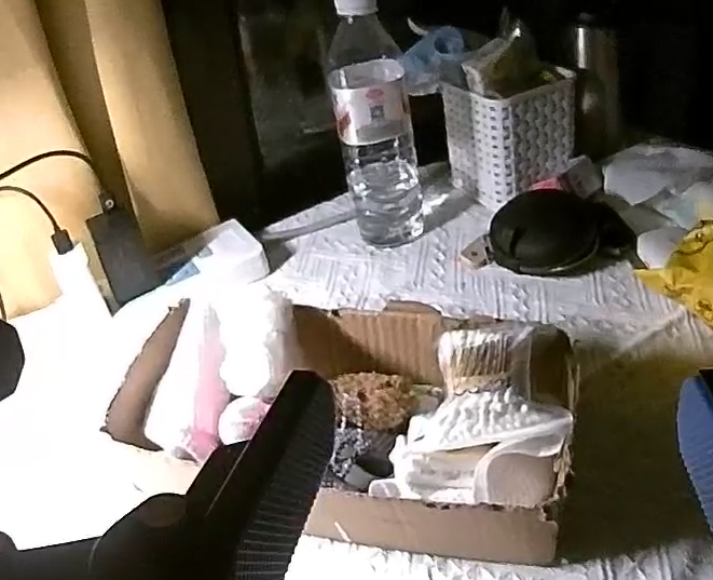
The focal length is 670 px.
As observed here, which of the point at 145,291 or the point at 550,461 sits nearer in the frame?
the point at 550,461

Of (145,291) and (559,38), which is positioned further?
(559,38)

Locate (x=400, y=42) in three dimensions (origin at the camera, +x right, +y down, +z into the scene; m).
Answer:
(0.039, -0.244, 0.629)

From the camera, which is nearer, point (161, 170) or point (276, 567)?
point (276, 567)

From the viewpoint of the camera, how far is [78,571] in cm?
7.7

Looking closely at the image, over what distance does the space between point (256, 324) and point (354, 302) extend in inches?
5.75

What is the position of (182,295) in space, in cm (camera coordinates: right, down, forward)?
(-14.4, 0.7, 53.9)

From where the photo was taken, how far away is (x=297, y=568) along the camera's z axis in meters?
0.350

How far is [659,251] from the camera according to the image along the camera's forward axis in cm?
49.0

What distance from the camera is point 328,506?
12.64 inches

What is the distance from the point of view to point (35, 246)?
52.4cm

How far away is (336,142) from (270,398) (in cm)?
44.8

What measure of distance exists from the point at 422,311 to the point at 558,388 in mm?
100

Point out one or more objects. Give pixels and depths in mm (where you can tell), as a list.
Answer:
- black pouch (549, 232): 496 mm
- shallow cardboard box (442, 524): 305 mm
- white basket (510, 140): 559 mm
- water bottle (379, 135)

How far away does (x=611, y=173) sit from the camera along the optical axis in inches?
22.76

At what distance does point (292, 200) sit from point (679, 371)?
42.0 cm

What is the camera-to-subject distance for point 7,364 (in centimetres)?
12.7

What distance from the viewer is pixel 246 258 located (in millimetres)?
567
